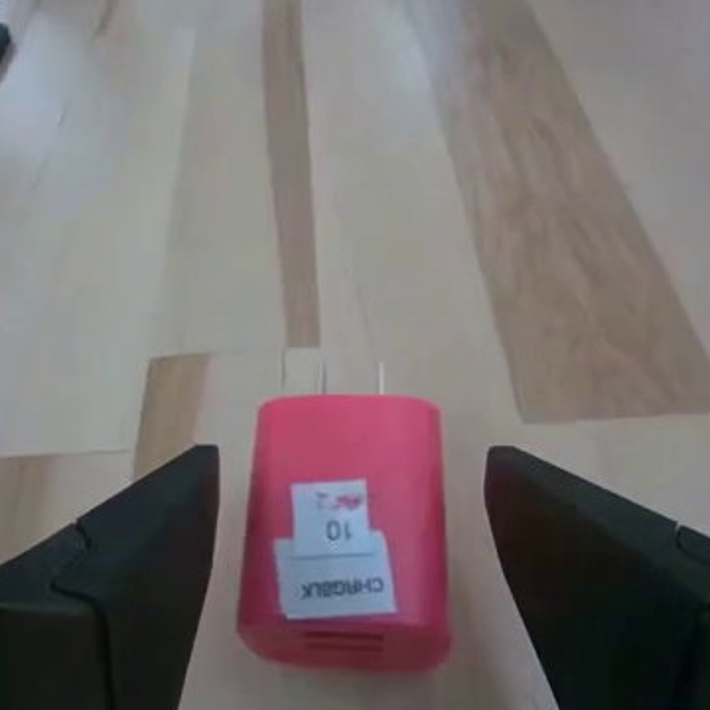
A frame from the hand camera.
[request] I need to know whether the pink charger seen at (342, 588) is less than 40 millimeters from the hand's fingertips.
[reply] yes
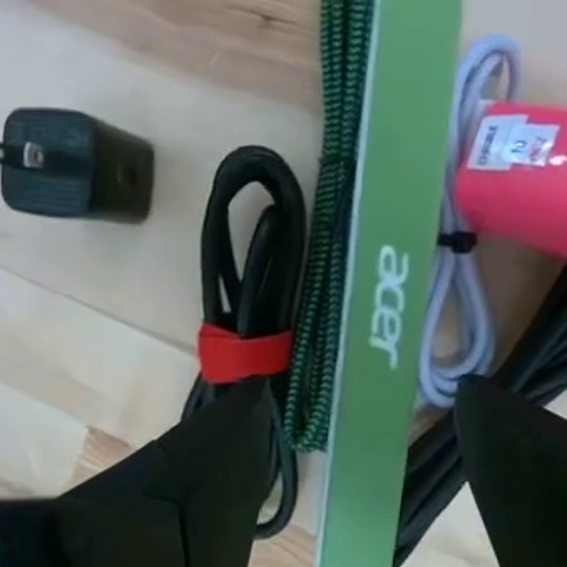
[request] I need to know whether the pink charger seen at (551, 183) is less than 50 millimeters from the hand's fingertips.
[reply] no
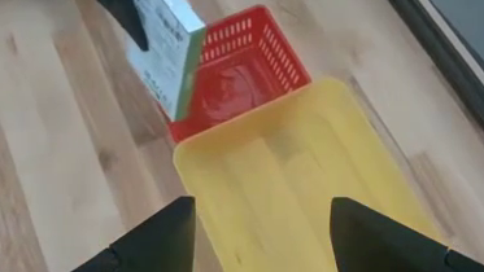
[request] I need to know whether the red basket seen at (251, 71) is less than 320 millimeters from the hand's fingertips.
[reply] no
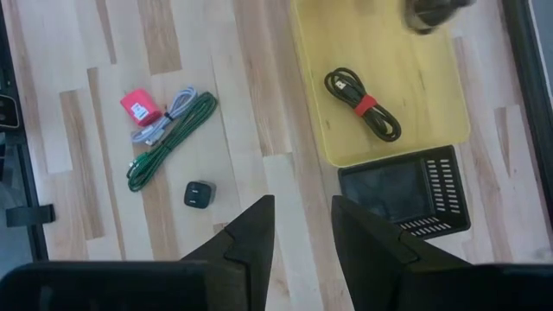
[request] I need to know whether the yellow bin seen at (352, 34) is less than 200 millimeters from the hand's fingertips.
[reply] no
